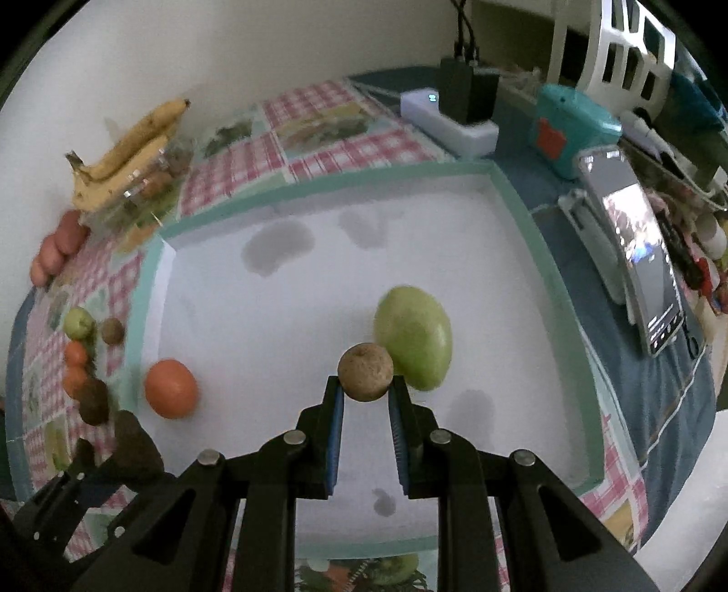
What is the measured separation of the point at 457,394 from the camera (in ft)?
0.474

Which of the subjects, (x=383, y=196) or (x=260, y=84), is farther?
(x=260, y=84)

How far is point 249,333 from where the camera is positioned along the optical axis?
0.175 meters

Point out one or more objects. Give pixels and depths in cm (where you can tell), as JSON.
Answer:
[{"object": "phone", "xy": [637, 255]}, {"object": "green pear", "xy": [417, 337], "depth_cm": 12.8}, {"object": "small round brown kiwi", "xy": [365, 371], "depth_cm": 10.8}, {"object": "tray", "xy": [273, 319], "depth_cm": 17.7}]

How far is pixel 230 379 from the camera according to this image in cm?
16.4

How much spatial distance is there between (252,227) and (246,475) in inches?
7.62

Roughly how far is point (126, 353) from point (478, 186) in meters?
0.299

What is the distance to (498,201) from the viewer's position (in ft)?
0.616

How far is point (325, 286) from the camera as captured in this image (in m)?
0.182

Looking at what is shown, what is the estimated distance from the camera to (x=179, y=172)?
0.280 m

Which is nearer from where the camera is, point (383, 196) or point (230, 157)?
point (383, 196)

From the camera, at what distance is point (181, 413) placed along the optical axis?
0.139m

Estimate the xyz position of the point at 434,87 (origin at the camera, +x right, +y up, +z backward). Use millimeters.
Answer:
(108, 336, -306)

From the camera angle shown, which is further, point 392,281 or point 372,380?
point 392,281

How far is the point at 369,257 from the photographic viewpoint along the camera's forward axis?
7.35 inches

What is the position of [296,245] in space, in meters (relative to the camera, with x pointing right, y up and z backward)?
(-0.049, 0.050, -0.198)

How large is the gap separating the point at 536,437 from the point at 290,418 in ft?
0.476

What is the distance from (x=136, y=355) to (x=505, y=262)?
27.4 centimetres
